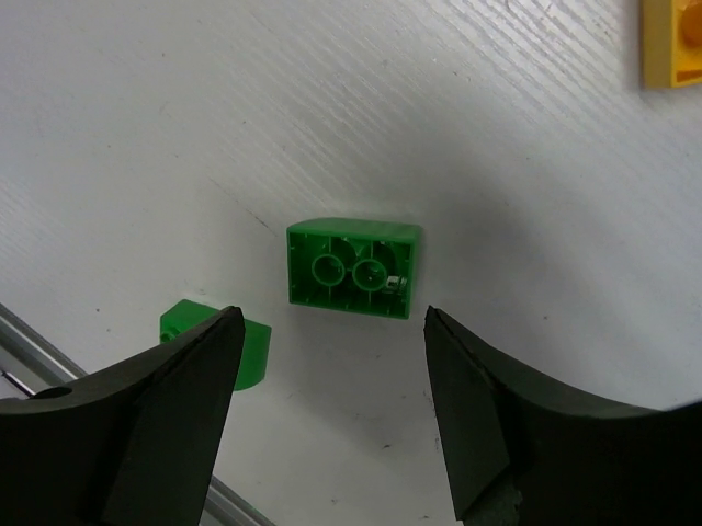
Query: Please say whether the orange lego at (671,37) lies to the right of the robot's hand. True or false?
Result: true
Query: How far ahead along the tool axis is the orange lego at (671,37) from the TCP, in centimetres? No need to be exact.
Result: 4 centimetres
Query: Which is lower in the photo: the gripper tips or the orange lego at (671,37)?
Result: the gripper tips
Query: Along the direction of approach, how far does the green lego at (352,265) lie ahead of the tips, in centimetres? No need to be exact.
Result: 2 centimetres
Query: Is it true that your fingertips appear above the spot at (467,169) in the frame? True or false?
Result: false
